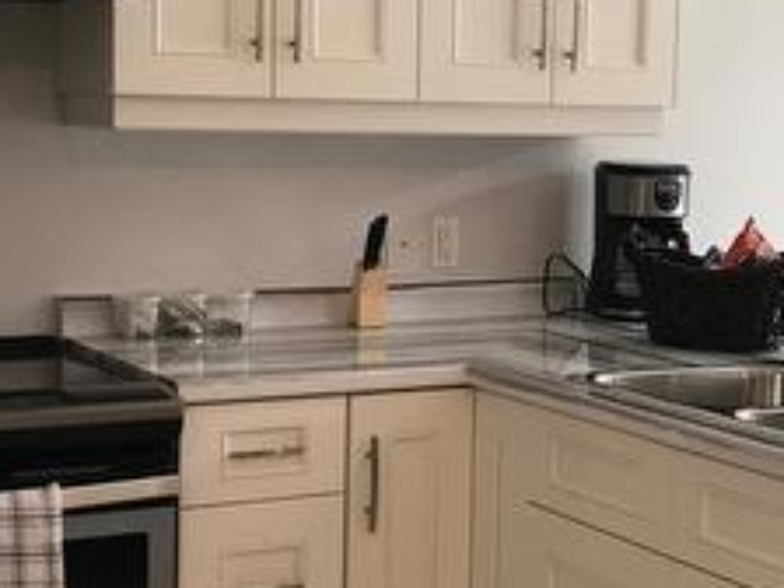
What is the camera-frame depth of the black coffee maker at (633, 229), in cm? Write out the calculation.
Edges: (644, 162), (633, 320)
Real span across the line of sight ≈ 32.9 cm
Apparent span = √((644 − 633)² + (320 − 162)²) = 158 px
Focal length ≈ 1810 px
Distance = focal length × real span / apparent span = 1810 × 32.9 / 158 = 376.9 cm
